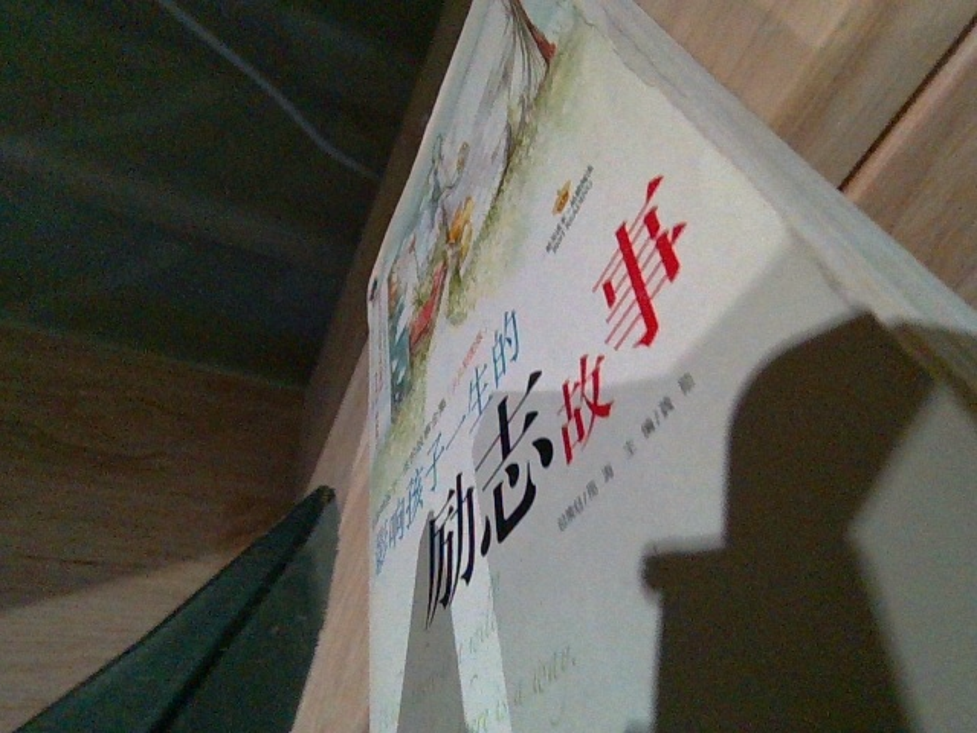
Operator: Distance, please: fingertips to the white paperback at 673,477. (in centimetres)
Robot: ~3.9 centimetres.
